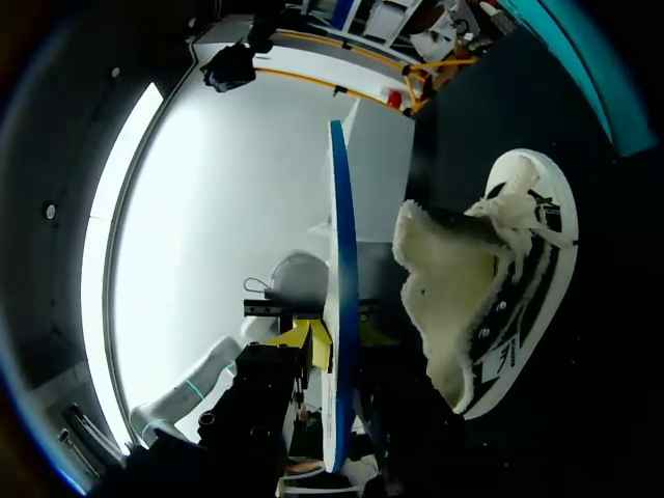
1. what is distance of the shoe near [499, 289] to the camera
roughly 9.8cm
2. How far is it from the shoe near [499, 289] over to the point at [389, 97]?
roughly 235.2cm
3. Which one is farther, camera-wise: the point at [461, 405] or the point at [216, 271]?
the point at [216, 271]
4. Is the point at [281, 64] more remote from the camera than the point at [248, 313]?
yes
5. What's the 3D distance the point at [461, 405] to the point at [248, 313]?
roughly 20.6cm
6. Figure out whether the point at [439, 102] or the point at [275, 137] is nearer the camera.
the point at [439, 102]
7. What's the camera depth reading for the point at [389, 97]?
roughly 180.4cm
